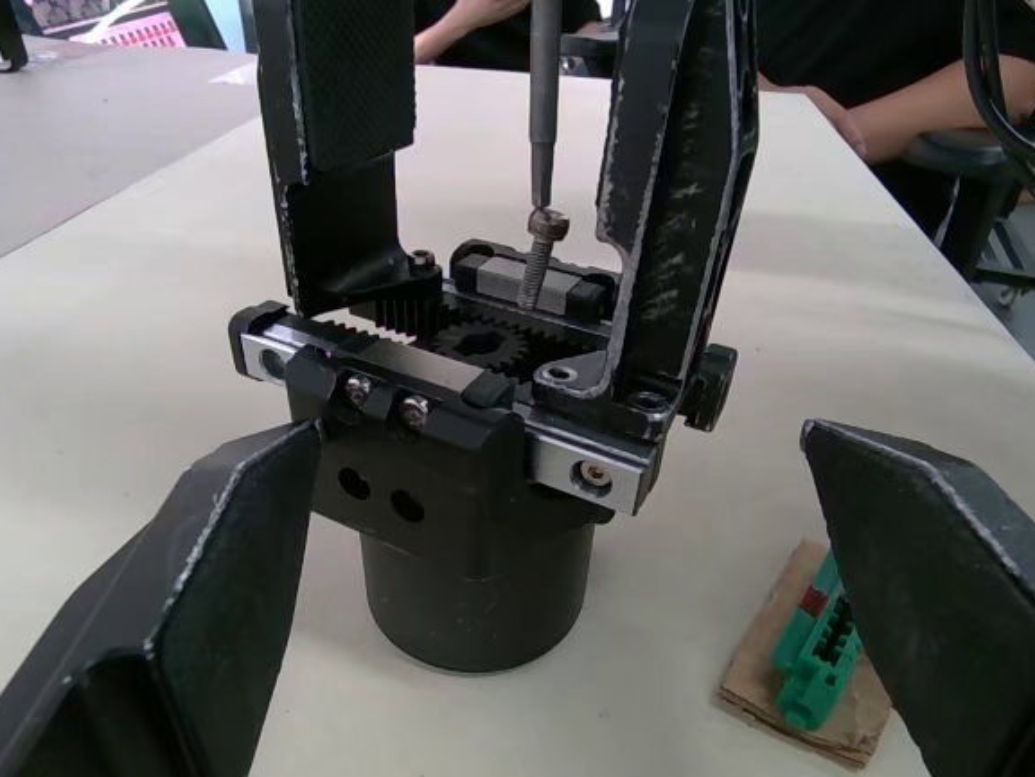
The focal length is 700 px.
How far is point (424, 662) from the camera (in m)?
0.132
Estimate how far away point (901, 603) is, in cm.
7.6
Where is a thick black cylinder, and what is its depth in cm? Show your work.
Location: (460, 625)
Endpoints: (370, 606), (583, 595)
Apparent size = √((583 - 370)² + (606 - 595)²) = 213 px
Physical size ≈ 4.2 cm
Distance = focal length × physical size / apparent size = 700 × 4.2 / 213 = 13.8 cm
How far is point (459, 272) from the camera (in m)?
0.131
